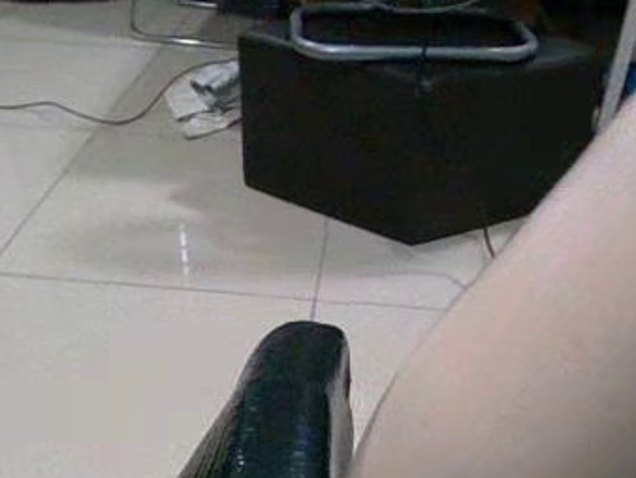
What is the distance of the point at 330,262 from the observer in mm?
1185

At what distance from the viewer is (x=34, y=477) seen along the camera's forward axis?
33.63 inches

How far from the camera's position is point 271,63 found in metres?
1.196

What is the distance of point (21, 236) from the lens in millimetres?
1236

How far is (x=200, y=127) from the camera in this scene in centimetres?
155.2

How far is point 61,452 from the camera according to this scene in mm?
880
